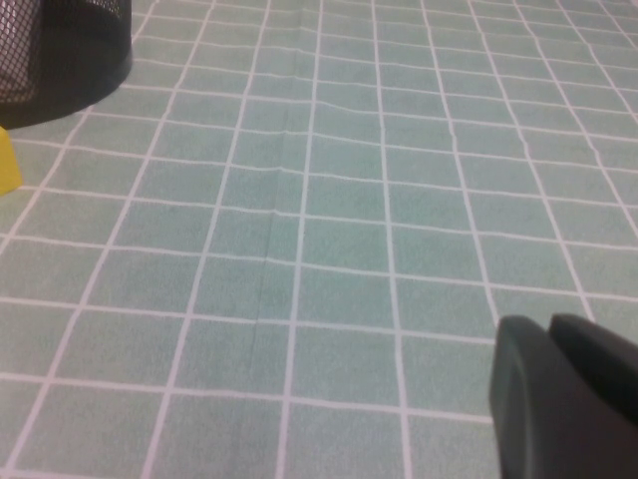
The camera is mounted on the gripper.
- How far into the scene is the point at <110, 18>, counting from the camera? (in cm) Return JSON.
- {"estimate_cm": 40.9}
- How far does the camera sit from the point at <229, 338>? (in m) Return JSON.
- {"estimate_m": 0.268}
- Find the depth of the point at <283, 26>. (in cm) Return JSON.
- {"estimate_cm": 52.0}
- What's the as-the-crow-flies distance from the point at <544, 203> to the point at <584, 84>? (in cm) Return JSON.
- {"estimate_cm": 18.0}
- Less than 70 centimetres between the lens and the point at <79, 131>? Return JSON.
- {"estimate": true}
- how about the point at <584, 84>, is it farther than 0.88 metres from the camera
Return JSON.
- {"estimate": false}
